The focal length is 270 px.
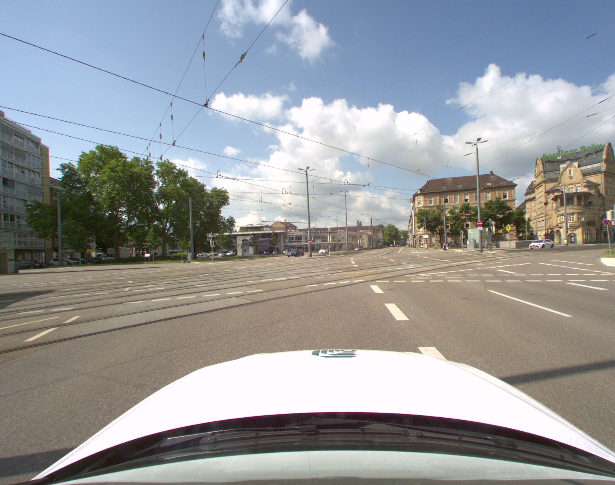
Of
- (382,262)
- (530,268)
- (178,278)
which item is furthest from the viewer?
(382,262)

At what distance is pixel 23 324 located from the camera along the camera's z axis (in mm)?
6473

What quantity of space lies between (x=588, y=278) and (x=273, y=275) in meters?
13.9

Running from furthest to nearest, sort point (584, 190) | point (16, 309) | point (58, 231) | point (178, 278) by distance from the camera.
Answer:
point (584, 190) > point (58, 231) > point (178, 278) > point (16, 309)

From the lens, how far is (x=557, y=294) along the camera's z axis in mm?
7051

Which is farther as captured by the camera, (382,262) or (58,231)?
(58,231)

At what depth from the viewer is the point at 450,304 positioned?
6.40 meters

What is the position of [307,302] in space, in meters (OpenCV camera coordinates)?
(0.02, 1.58, 7.25)

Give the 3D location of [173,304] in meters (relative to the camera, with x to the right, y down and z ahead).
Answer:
(-3.65, 1.70, 7.87)

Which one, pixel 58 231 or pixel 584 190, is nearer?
pixel 58 231

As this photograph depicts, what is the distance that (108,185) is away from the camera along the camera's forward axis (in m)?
46.0

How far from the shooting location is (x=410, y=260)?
2271 centimetres

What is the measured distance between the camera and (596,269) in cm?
1178

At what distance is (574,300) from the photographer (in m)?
6.24

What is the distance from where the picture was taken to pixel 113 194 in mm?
44182

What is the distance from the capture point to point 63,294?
38.2 ft

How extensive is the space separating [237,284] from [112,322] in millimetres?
6080

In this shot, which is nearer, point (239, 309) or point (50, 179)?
point (239, 309)

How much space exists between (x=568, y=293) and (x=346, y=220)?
5706cm

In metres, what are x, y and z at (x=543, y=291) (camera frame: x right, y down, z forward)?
(7.03, 1.43, 7.52)

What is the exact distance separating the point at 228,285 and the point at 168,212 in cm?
5410

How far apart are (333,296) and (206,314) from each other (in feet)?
11.3

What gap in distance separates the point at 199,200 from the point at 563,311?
5902 cm
